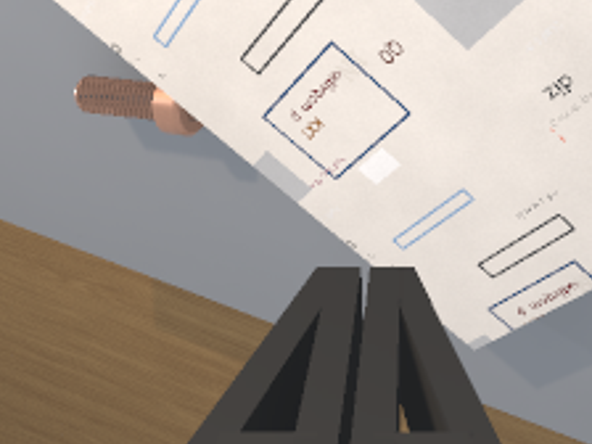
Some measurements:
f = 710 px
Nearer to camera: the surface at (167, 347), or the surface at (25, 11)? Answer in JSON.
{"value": "surface at (25, 11)"}

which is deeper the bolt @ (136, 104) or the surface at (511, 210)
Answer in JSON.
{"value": "bolt @ (136, 104)"}

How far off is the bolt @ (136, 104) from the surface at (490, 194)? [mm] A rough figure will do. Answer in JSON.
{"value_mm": 110}

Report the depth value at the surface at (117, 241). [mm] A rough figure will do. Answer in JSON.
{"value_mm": 297}

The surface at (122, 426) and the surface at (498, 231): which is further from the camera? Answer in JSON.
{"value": "surface at (122, 426)"}

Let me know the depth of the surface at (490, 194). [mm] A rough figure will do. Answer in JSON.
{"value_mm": 177}

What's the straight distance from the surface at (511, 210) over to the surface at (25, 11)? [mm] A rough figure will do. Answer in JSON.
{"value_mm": 164}

